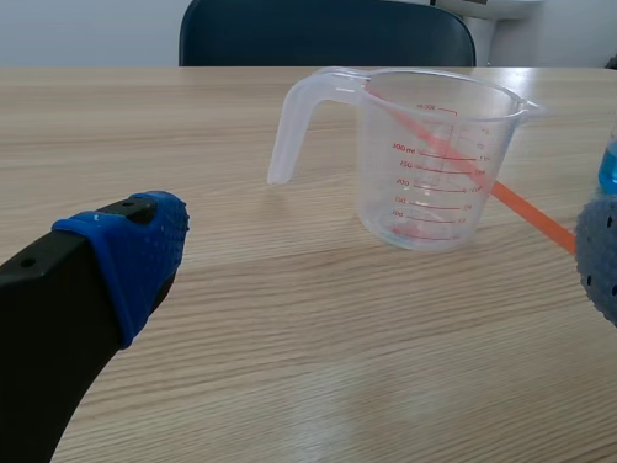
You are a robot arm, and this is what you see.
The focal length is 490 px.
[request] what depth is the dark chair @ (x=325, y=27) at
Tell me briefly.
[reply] Measured from the camera, the dark chair @ (x=325, y=27) is 70.8 cm away.
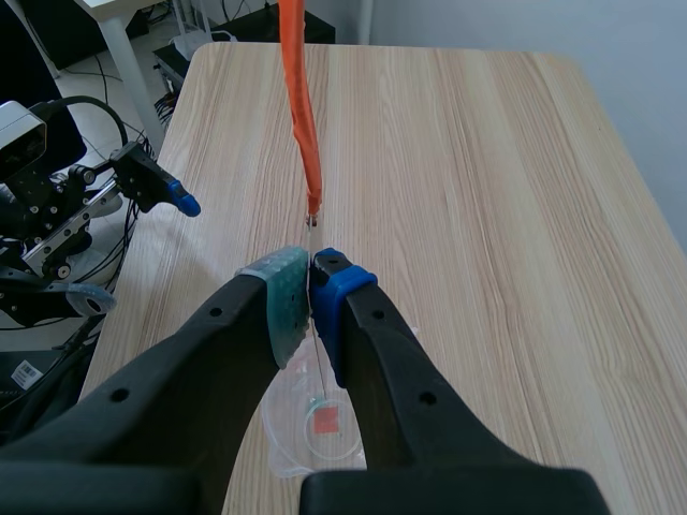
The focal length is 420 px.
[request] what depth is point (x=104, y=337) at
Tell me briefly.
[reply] Measured from the camera, point (x=104, y=337) is 38.2 cm away.
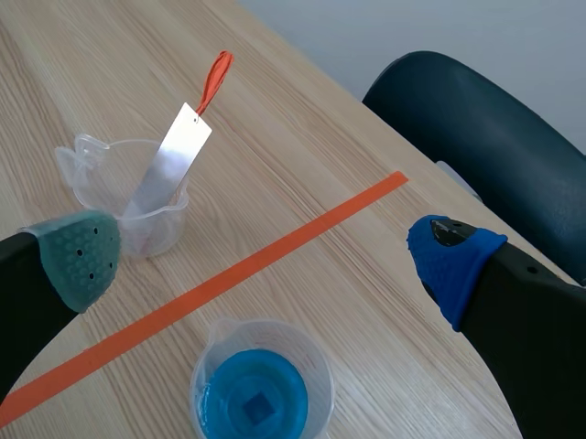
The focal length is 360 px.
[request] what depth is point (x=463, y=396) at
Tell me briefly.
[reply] Measured from the camera, point (x=463, y=396) is 34.3 cm away.
